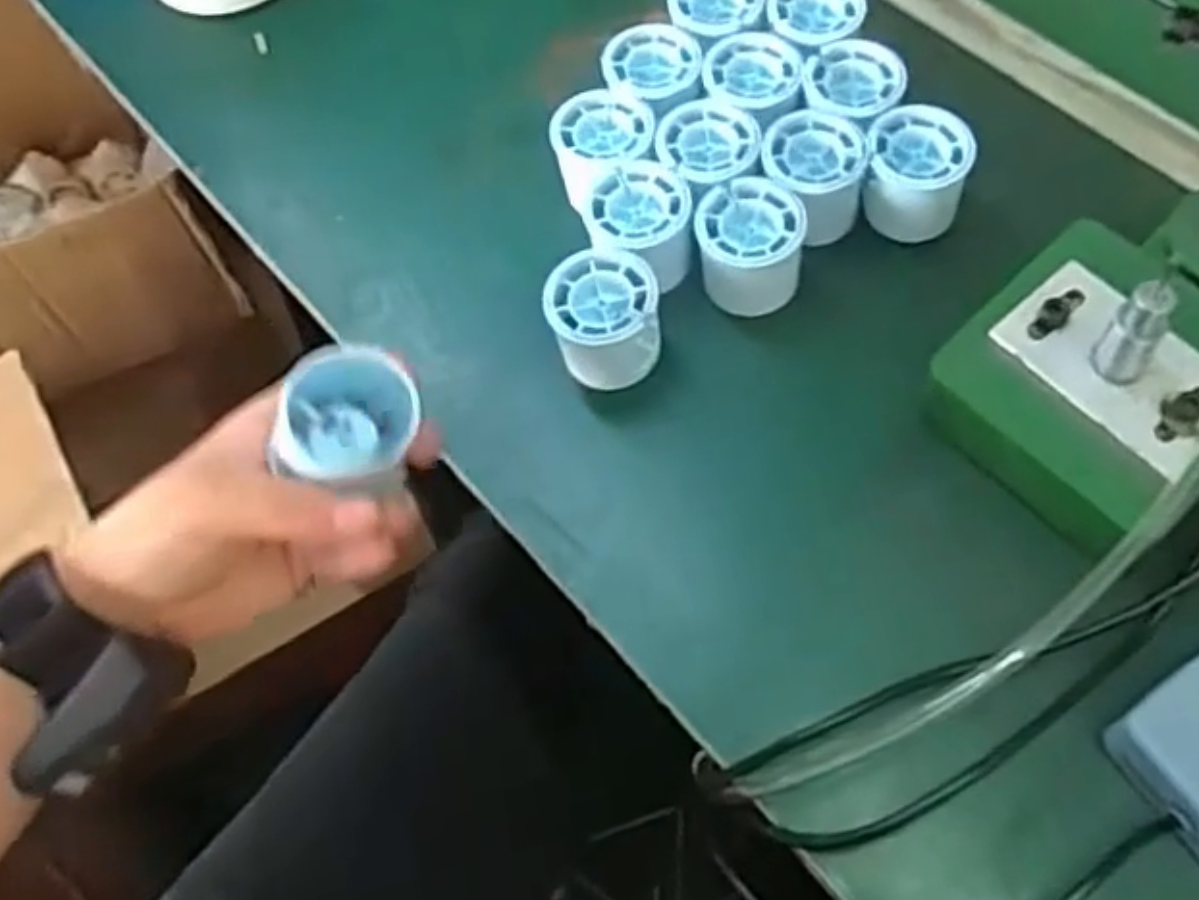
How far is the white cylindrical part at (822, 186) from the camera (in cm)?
58.2
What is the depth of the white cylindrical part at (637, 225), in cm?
57.2
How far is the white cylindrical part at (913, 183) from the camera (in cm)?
58.1
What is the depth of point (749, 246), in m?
0.538
